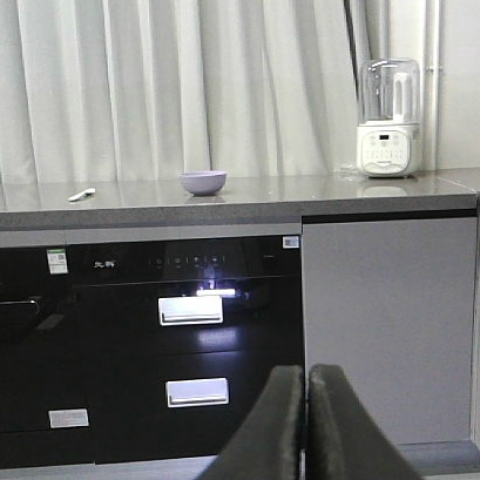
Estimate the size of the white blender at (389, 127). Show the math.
True span ≈ 36.7 cm
Edges: (389, 59), (389, 175)
Apparent span = 175 − 59 = 116 px
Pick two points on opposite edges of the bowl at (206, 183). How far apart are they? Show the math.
True span ≈ 10.8 cm
Edges: (182, 183), (223, 183)
Apparent span = 223 − 182 = 41 px
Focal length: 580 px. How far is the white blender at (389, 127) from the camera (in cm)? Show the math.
Depth = focal length × true span ÷ apparent span = 580 × 36.7 ÷ 116 = 183.5 cm
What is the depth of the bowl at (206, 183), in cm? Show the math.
Depth = focal length × true span ÷ apparent span = 580 × 10.8 ÷ 41 = 152.8 cm
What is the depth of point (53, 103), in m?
1.995
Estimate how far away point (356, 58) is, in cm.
198.8
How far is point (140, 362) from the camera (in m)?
1.564
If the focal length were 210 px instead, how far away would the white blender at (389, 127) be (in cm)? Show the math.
Depth = focal length × true span ÷ apparent span = 210 × 36.7 ÷ 116 = 66.4 cm
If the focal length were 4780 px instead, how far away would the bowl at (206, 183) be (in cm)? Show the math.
Depth = focal length × true span ÷ apparent span = 4780 × 10.8 ÷ 41 = 1259.1 cm
